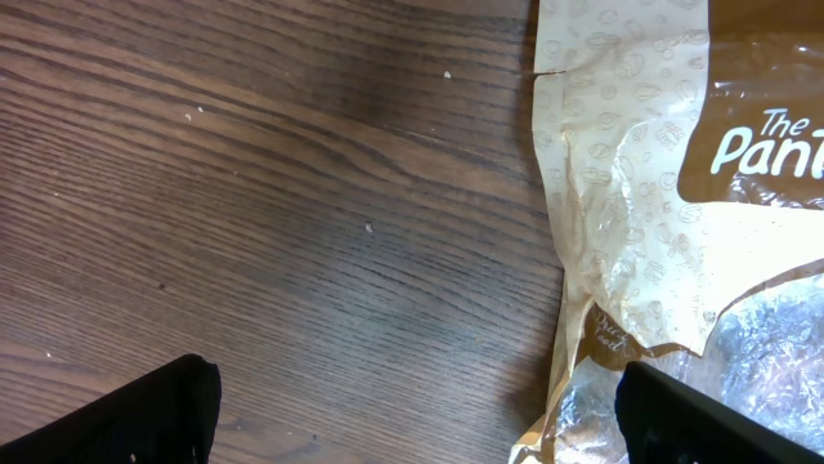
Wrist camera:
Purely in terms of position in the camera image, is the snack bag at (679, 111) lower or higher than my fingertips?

Higher

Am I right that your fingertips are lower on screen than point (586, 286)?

Yes

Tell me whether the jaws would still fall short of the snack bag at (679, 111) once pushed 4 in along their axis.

No

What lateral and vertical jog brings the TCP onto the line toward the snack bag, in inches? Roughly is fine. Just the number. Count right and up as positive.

3, 2

